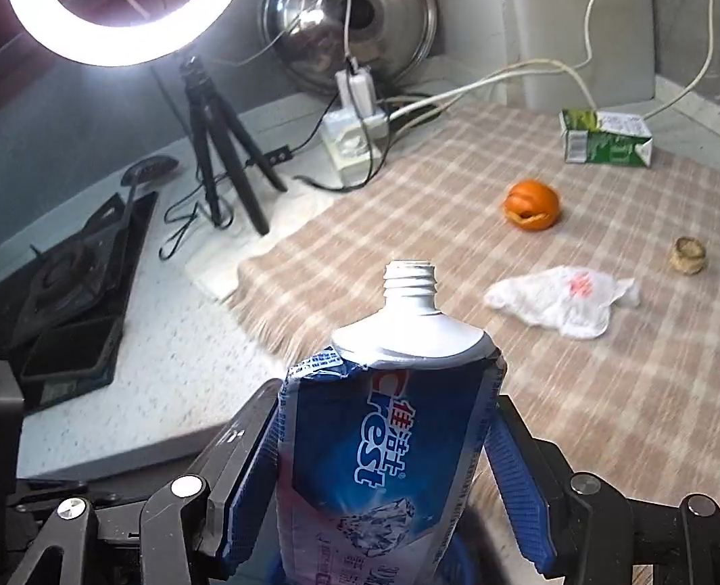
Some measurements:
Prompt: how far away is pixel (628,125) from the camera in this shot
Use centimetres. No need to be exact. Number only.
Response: 38

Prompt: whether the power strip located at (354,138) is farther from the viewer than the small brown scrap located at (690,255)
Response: yes

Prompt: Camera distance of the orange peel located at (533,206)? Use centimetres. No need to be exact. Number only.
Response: 33

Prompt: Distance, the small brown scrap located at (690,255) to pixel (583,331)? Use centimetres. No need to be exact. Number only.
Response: 13

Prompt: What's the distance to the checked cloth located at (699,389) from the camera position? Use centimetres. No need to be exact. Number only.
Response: 20

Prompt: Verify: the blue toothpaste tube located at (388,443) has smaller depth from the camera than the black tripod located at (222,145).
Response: yes

